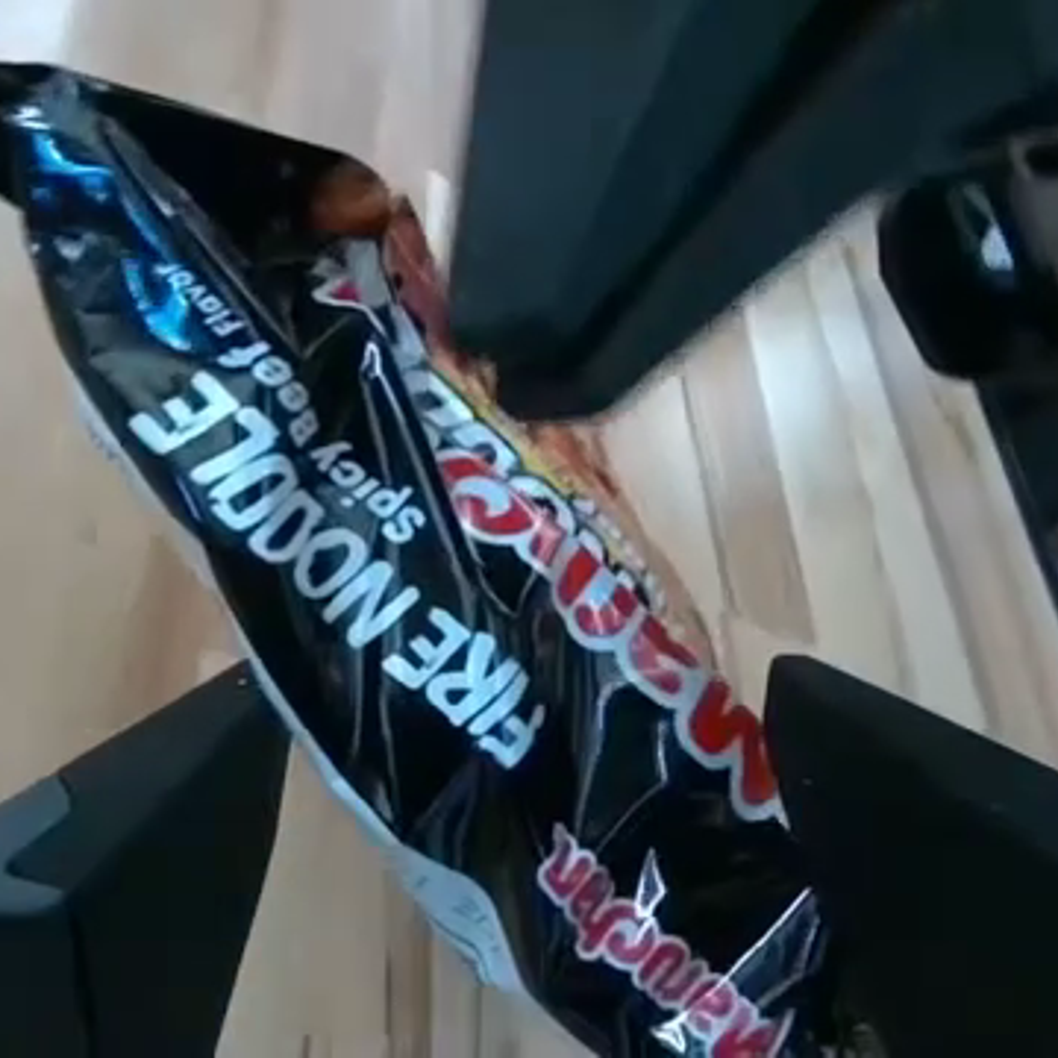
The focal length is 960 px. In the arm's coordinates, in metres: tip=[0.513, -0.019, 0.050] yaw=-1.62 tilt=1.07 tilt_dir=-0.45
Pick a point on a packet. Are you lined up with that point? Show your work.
Packet: at (471, 630)
Going straight down, the gripper lands at: (544, 703)
Gap right in the picture: about -0.017 m
Gap up in the picture: about -0.001 m
Picture right, in the arm's axes = (cos(yaw), sin(yaw)) = (cos(-1.62), sin(-1.62)) = (-0.049, -0.999)
Picture up, in the arm's axes = (-sin(yaw), cos(yaw)) = (0.999, -0.049)
Move = gap right * picture right + gap up * picture up = -0.017 * (-0.049, -0.999) + (-0.001) * (0.999, -0.049) = (0.000, 0.017) m
New position = tip + move = (0.513, -0.019) + (0.000, 0.017) = (0.513, -0.002) m
Distance to move = sqrt(0.000^2 + 0.017^2) = 0.017 m
Lined up (within 0.02 m)? 0.017 < 0.02, so yes
